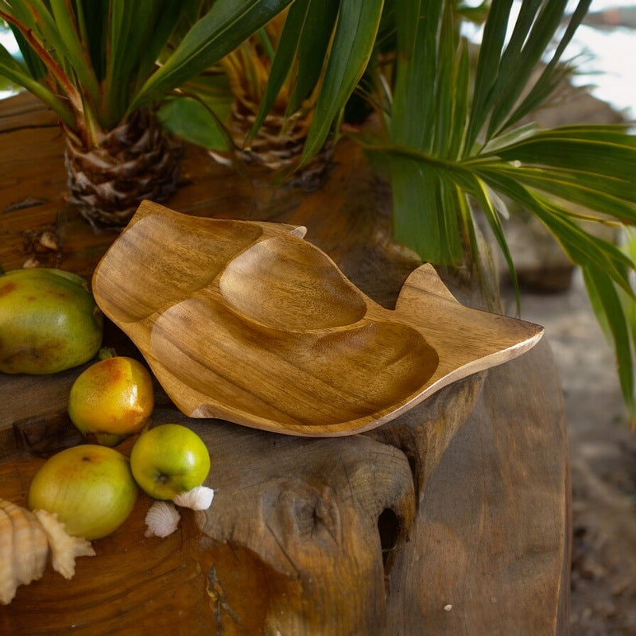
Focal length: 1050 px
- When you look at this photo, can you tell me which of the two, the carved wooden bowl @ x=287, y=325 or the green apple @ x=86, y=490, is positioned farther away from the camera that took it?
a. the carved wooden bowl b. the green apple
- a
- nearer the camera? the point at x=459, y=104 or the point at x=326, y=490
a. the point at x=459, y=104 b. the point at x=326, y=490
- b
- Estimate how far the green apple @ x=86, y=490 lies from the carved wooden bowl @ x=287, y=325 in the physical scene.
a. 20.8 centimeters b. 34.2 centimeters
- a
